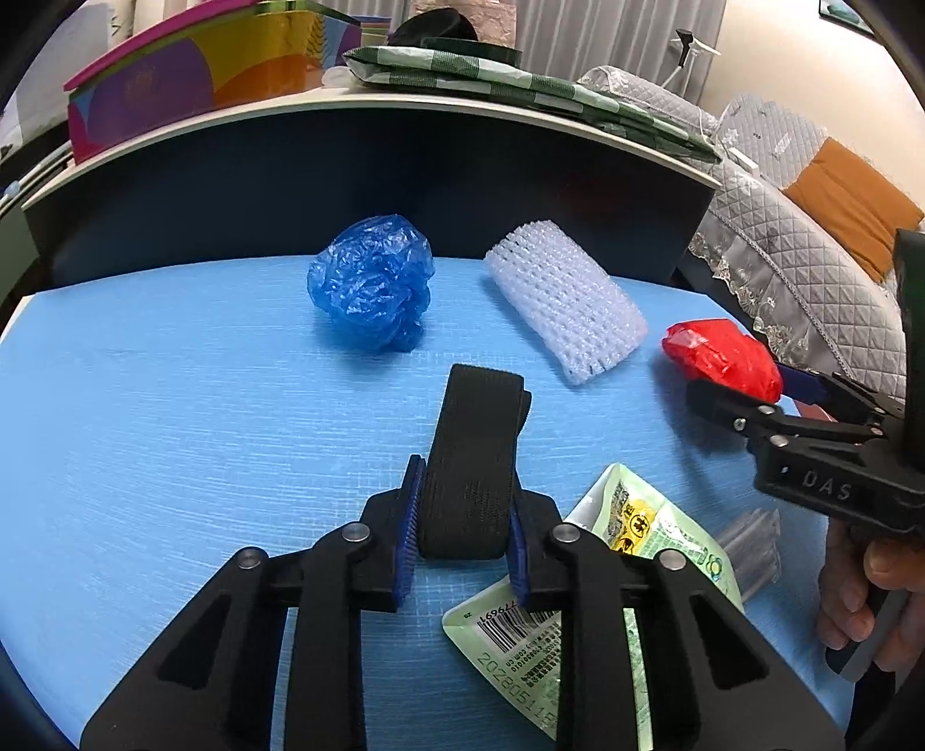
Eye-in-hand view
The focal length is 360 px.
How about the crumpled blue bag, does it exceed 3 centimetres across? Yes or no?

Yes

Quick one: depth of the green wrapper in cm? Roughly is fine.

About 9 centimetres

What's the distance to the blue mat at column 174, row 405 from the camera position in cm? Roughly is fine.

About 13 centimetres

